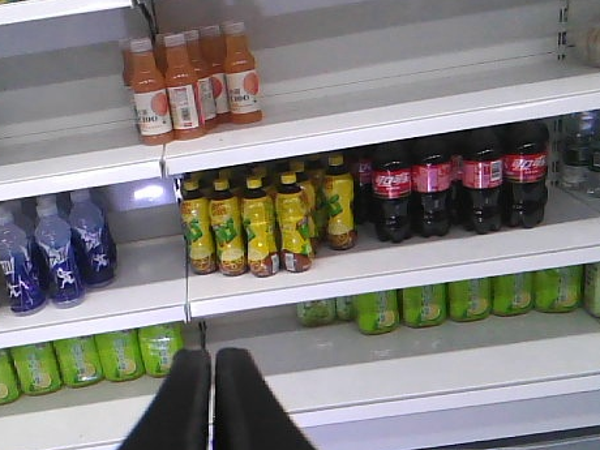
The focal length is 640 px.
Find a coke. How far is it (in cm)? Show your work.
Location: (390, 163)
Edge pixels: (374, 192), (410, 192)
Size in pixels = 410 - 374 = 36 px
Physical size ≈ 7.3 cm
Depth = focal length * physical size / size in pixels = 640 * 7.3 / 36 = 129.8 cm
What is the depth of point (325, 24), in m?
1.42
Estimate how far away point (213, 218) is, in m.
1.31
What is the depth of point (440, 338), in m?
1.31
